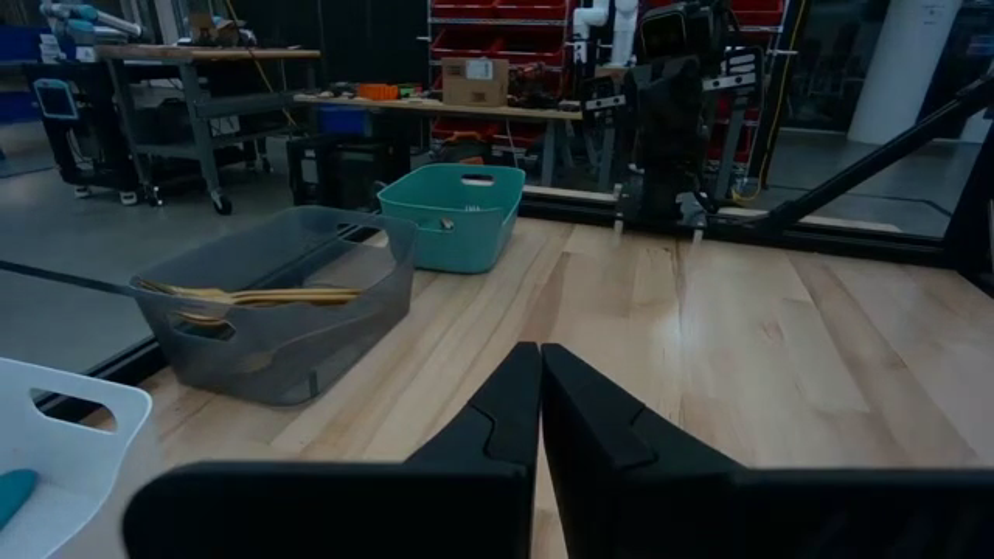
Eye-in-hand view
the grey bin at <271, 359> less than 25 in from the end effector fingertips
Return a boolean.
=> true
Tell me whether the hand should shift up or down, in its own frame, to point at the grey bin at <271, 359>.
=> down
